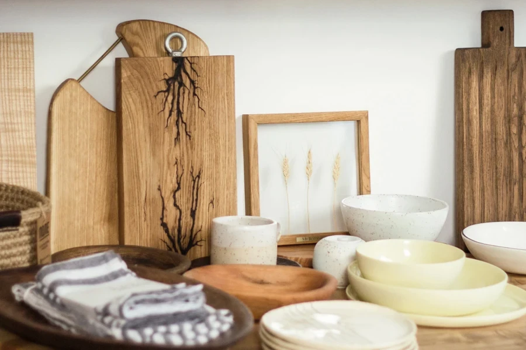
1. Let me check the distance from the wooden cutting board at (94, 148) to the folded striped towel at (121, 303). [feet]
Approximately 1.5 feet
2. In this picture, how far from the camera is the wooden serving bowl at (266, 284), in feet?
Approximately 3.7 feet
3. Is the gap between the camera and the folded striped towel at (121, 303) smaller than 5 feet? Write 1 for yes and 0 for no.
1
